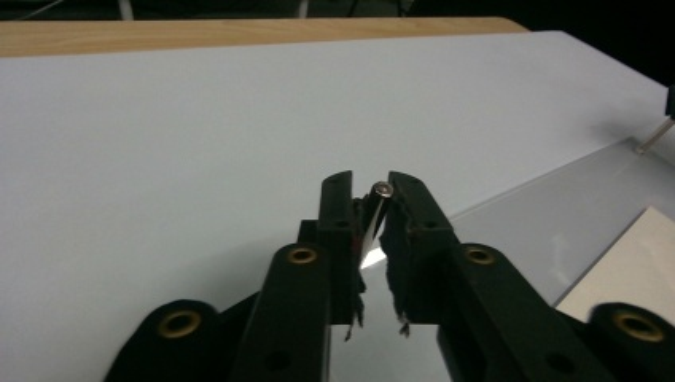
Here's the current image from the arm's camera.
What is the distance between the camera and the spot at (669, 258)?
roughly 19.8 cm
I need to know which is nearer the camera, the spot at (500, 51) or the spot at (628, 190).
the spot at (628, 190)
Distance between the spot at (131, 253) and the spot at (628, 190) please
roughly 30.7 cm
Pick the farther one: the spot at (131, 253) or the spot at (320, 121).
the spot at (320, 121)
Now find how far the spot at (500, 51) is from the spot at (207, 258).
roughly 39.4 cm
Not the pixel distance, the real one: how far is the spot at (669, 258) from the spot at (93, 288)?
roughly 28.9 cm
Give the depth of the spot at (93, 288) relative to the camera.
roughly 12.0 cm
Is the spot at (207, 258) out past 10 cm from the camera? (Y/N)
Y
